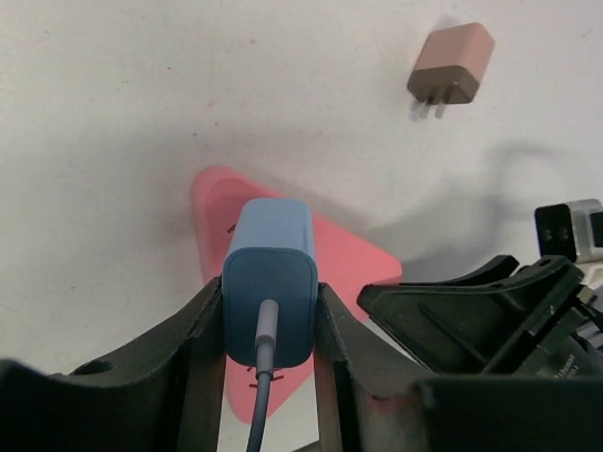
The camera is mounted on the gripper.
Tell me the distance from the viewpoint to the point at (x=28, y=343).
~20.5 centimetres
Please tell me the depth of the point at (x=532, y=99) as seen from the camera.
~39.3 centimetres
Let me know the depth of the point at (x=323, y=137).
~27.6 centimetres
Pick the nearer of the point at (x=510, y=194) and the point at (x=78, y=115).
the point at (x=78, y=115)
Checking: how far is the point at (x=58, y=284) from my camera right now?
~20.7 centimetres
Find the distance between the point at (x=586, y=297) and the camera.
~24.5 centimetres
